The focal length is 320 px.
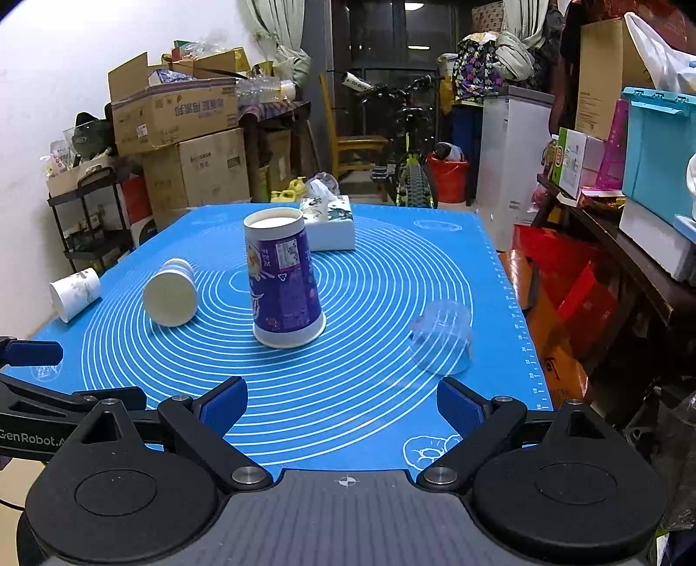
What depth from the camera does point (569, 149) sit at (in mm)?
777

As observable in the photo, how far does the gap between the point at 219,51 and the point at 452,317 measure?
2.072m

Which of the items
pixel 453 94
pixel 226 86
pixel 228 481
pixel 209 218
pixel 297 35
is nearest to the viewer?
pixel 228 481

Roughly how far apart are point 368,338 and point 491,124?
5.400 ft

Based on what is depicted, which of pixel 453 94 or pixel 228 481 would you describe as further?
pixel 453 94

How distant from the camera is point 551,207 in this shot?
1013 mm

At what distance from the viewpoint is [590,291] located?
0.633 metres

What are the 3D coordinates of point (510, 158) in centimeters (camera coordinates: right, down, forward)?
(72.5, -66.2, 121.8)

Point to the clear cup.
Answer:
(444,338)

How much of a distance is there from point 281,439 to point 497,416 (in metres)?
0.194

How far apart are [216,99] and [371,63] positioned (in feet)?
7.103

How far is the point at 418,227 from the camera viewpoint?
1.871ft

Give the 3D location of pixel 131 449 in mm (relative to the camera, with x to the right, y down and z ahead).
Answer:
(-48, 32, 55)

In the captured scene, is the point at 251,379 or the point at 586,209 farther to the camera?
the point at 586,209

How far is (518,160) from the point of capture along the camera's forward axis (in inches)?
47.25

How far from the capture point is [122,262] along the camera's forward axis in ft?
1.679

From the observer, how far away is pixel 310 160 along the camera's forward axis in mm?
2044

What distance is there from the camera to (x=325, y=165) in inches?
83.71
